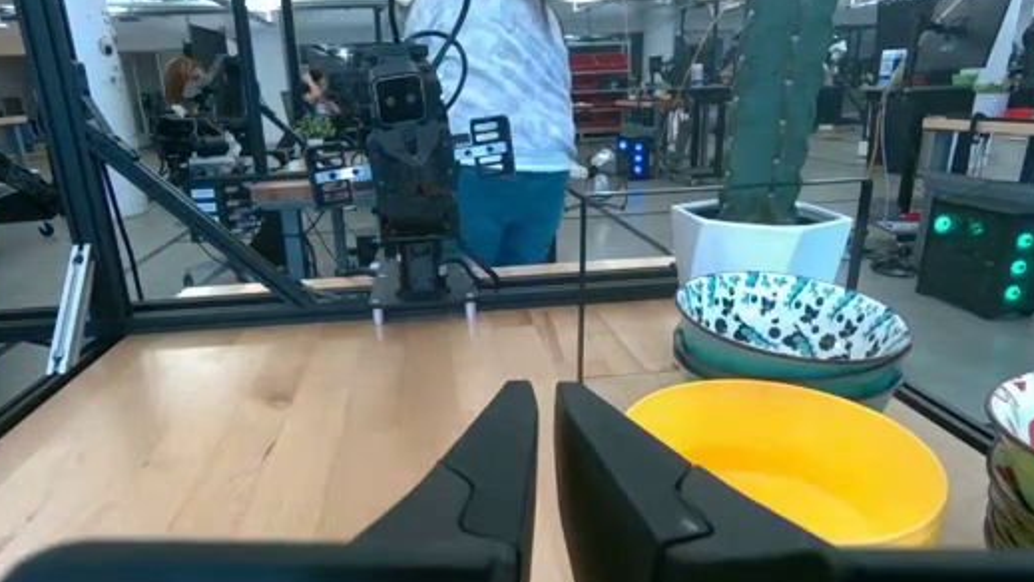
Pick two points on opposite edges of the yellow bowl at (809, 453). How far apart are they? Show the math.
Actual size ~ 12.1 cm
Edge pixels: (683, 384), (939, 524)
Size in the image = sqrt((939 - 683)**2 + (524 - 384)**2) = 292 px
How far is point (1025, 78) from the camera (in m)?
2.736
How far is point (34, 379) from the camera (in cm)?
73.2
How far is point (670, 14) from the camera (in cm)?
450.8
